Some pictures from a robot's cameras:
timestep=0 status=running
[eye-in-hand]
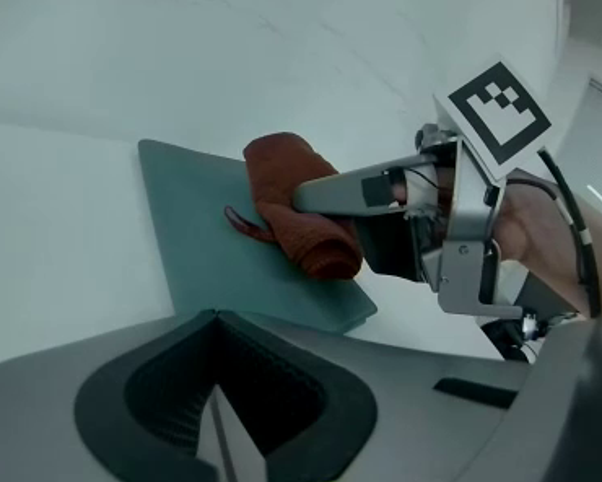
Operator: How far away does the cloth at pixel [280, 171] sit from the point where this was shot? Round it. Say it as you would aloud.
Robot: Twenty-one centimetres
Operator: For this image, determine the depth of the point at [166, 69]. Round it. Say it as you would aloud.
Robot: Eighteen centimetres
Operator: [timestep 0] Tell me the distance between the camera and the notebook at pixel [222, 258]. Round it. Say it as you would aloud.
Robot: Sixteen centimetres
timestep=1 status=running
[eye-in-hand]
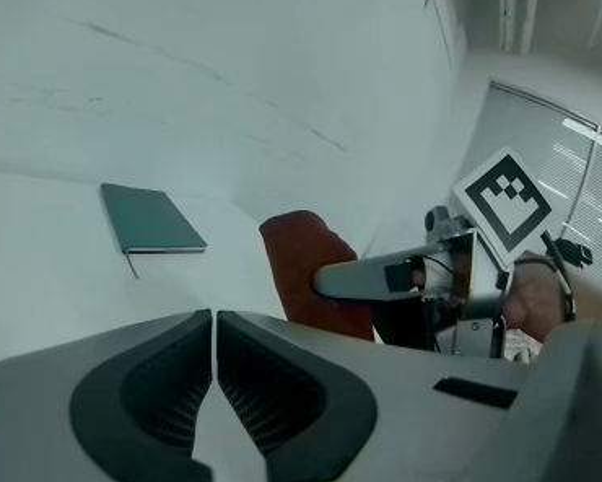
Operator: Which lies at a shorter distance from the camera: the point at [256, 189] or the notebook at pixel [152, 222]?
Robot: The notebook at pixel [152, 222]
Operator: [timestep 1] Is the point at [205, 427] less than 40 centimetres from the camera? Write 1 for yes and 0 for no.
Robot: 1
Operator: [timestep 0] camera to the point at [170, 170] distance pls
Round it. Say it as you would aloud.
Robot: Eighteen centimetres
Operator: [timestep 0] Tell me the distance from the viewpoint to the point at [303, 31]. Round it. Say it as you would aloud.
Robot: Twenty-four centimetres
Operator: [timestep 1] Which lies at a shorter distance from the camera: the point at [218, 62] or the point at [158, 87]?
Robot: The point at [158, 87]
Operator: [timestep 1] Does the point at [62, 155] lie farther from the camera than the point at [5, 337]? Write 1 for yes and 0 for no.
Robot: 1
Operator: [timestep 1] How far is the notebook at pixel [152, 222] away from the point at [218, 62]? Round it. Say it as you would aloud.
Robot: Forty-one centimetres
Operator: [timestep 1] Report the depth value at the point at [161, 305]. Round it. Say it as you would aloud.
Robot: Twenty-seven centimetres
